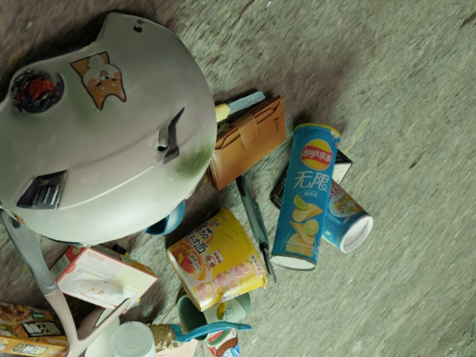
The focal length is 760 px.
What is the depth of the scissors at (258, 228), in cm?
114.6
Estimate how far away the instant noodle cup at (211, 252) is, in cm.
115.2
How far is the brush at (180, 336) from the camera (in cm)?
120.0
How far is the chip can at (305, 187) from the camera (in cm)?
112.7
